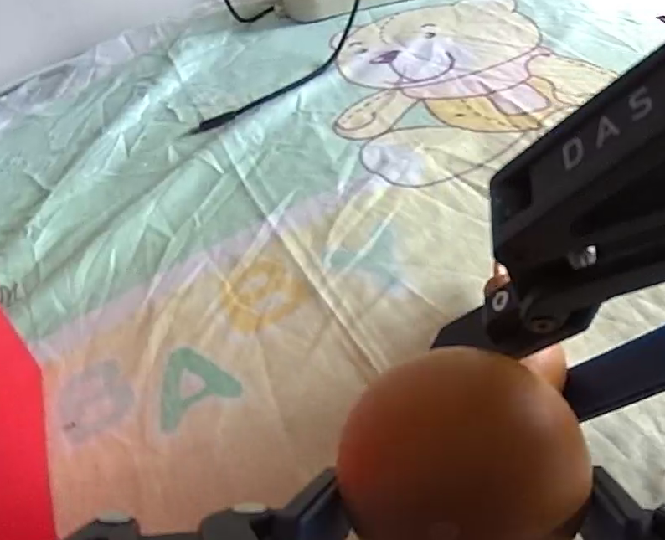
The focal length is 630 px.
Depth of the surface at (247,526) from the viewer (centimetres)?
Looking through the camera, the surface at (247,526) is about 9.7 centimetres away.
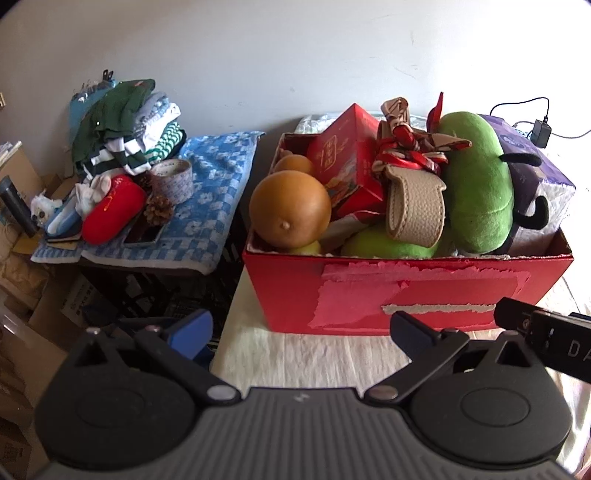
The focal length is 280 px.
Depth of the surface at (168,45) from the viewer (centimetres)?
Looking through the camera, the surface at (168,45) is about 50.6 centimetres away.
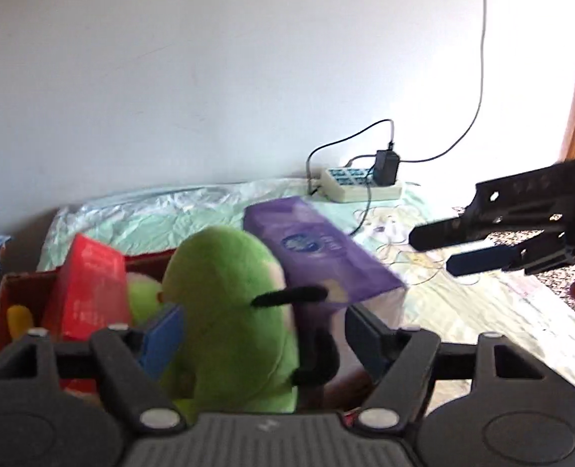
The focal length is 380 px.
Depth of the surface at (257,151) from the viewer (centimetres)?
Looking through the camera, the surface at (257,151) is about 73.3 centimetres away.
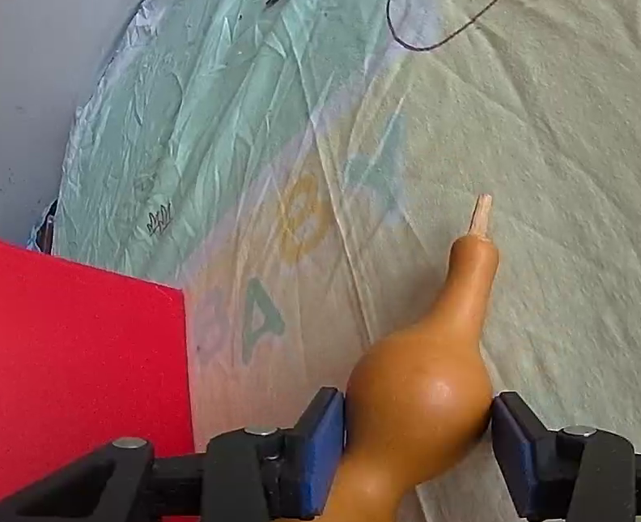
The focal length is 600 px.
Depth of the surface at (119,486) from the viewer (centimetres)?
Looking through the camera, the surface at (119,486) is about 7.7 centimetres away.
